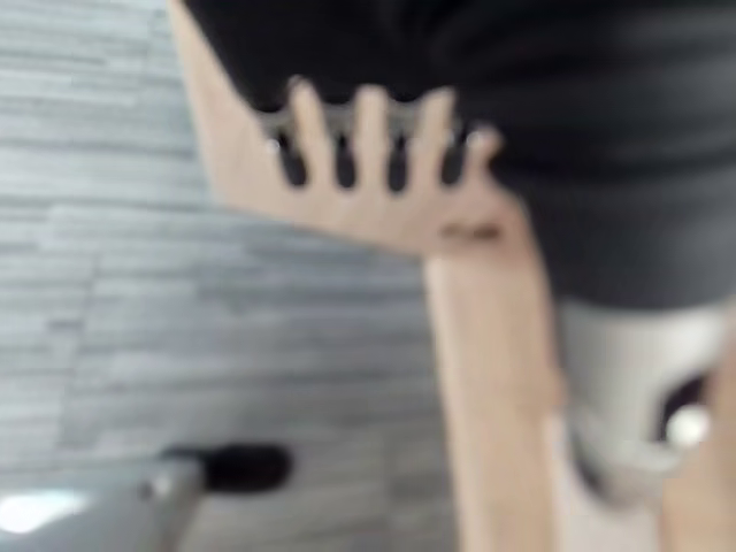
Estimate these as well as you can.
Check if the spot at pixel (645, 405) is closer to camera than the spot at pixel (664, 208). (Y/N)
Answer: N
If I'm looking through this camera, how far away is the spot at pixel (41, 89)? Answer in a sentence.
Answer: The camera depth at the spot at pixel (41, 89) is 0.562 m.
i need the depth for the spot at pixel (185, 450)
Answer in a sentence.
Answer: The depth of the spot at pixel (185, 450) is 0.417 m.
